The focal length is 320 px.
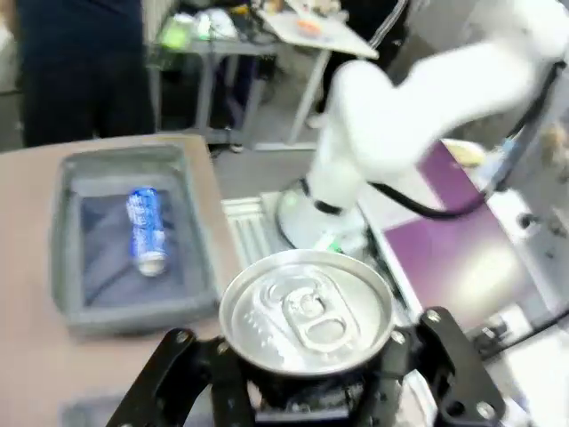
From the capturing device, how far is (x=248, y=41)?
1.39m

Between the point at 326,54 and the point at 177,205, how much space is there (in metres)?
1.40

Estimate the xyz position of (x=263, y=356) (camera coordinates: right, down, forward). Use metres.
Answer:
(-0.007, 0.041, 0.090)

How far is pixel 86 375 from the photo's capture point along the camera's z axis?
0.33m

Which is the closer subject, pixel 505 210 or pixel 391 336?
pixel 391 336

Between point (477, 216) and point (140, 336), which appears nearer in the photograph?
point (140, 336)

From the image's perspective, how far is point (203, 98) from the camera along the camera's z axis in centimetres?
148.6

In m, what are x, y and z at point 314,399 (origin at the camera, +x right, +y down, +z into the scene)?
(0.009, 0.055, 0.088)

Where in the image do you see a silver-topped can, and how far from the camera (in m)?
[307,312], 0.102 m

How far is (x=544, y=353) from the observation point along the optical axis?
59.3 centimetres

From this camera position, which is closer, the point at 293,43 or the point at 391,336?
the point at 391,336

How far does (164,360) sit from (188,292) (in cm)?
37.5

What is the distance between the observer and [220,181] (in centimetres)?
170.4

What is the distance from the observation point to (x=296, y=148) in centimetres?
204.5

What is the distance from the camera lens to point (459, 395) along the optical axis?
68mm

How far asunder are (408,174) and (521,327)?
0.52 m

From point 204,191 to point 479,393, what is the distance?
562 mm

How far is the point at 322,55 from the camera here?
1573 mm
